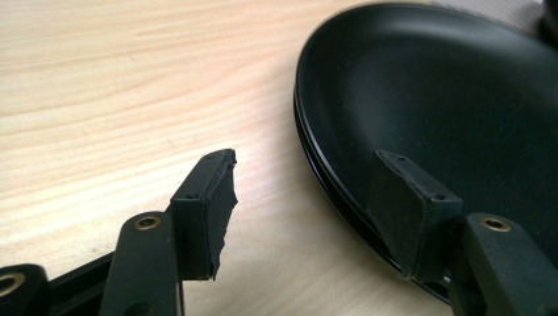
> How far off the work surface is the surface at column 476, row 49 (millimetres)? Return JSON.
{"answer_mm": 28}
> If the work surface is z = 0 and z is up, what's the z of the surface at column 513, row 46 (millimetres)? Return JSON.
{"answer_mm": 35}
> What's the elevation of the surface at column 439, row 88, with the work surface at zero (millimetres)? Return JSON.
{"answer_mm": 17}
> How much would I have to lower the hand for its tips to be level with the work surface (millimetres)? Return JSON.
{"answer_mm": 43}
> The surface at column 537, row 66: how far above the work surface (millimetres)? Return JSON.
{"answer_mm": 32}
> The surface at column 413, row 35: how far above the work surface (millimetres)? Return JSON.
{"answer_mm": 27}
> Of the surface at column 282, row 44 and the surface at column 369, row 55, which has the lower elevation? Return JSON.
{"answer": "surface at column 282, row 44"}
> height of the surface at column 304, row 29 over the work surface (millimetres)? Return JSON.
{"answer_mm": 0}
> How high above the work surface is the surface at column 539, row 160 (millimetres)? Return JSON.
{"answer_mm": 16}
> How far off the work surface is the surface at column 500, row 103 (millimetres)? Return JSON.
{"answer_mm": 19}
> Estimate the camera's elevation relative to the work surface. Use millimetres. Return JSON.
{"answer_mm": 140}
